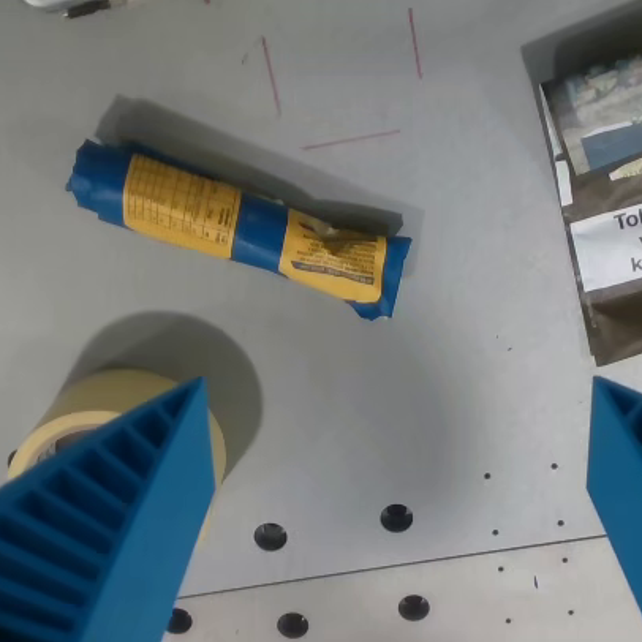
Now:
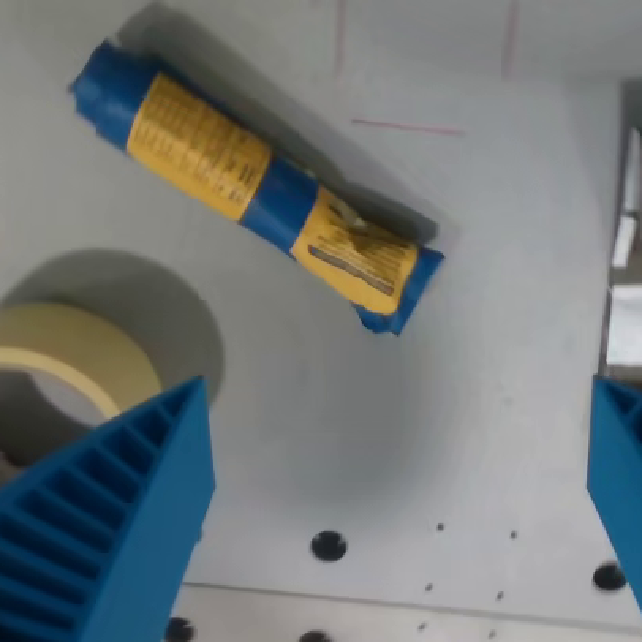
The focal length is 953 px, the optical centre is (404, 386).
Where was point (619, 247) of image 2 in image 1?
[562, 189]
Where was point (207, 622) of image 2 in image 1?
[315, 610]
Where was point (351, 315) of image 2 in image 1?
[348, 311]
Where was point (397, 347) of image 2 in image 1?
[394, 327]
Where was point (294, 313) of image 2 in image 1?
[305, 324]
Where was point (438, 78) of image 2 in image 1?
[363, 91]
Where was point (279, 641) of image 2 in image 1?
[380, 612]
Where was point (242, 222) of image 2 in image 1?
[233, 257]
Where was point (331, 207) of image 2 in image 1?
[302, 225]
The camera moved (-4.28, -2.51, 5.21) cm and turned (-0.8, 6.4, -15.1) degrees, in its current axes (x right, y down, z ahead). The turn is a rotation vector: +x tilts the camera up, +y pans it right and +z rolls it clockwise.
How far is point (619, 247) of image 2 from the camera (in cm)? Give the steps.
In image 1: (562, 189)
Lens distortion: small
With the camera's turn undone = (562, 189) rotated by (0.8, -6.4, 15.1) degrees = (502, 212)
Disparity in x = 502 − 619 = -117 px
Pixels from centre = 502 − 404 = 98 px
Depth = (focal length × move right − pixels from centre × move ahead) / disparity = (953 × (-4.28) − 98 × 5.21) / (-117) = (-4078.84 − 510.58) / (-117) = -4589.42 / (-117) = 39.2 cm
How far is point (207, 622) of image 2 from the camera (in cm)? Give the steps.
In image 1: (315, 610)
Lens distortion: small
With the camera's turn undone = (315, 610) rotated by (0.8, -6.4, 15.1) degrees = (153, 555)
Disparity in y = 555 − 622 = -67 px
Pixels from centre = 555 − 386 = 169 px
Depth = (focal length × move down − pixels from centre × move ahead) / disparity = (953 × (-2.51) − 169 × 5.21) / (-67) = (-2392.03 − 880.49) / (-67) = -3272.52 / (-67) = 48.8 cm
